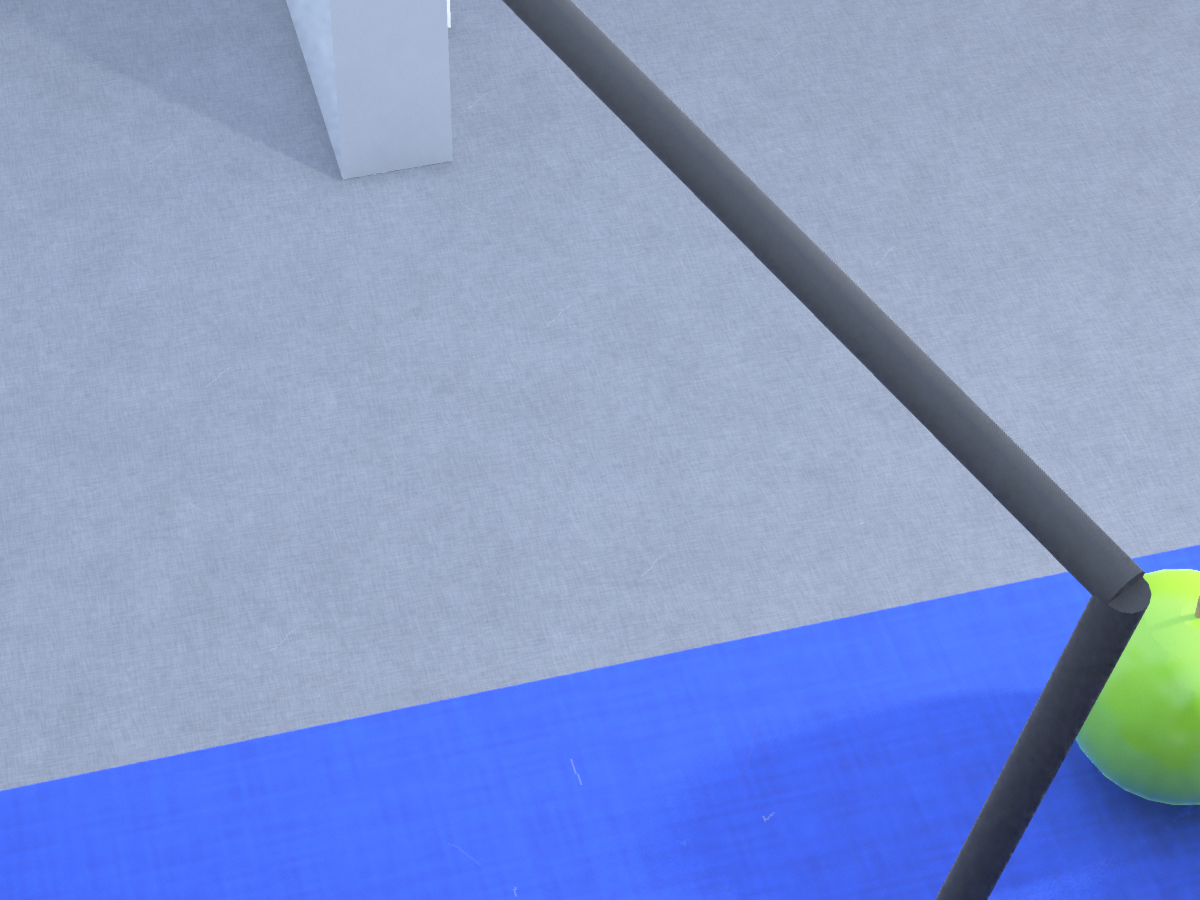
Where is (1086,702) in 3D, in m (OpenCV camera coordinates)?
(0.112, 0.058, 0.683)

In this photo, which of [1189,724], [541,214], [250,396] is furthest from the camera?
[541,214]

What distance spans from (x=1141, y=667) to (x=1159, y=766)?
3.3 centimetres

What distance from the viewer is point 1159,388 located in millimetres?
2425

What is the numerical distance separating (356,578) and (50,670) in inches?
9.51

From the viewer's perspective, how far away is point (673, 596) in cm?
226.7

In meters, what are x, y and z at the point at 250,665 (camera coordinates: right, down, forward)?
(-0.262, 0.161, 2.217)

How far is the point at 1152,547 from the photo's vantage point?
2.31m

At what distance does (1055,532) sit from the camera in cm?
65.5

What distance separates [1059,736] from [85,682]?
1.59m

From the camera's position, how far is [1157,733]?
0.95m

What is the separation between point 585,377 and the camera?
243.0cm

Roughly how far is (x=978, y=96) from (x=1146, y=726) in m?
1.79

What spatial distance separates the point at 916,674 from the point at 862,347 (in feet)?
1.22

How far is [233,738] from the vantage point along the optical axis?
2.17 metres

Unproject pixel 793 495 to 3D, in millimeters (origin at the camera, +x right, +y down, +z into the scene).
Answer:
(153, 36, 2340)

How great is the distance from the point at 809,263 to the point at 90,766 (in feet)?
5.09

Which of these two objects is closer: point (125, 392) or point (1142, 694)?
point (1142, 694)

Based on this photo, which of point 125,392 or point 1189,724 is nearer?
point 1189,724

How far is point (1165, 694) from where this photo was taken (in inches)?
37.17

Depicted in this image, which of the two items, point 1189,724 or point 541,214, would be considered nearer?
point 1189,724

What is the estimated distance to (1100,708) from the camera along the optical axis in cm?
95.7

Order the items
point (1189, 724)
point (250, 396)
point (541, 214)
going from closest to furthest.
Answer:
point (1189, 724) < point (250, 396) < point (541, 214)
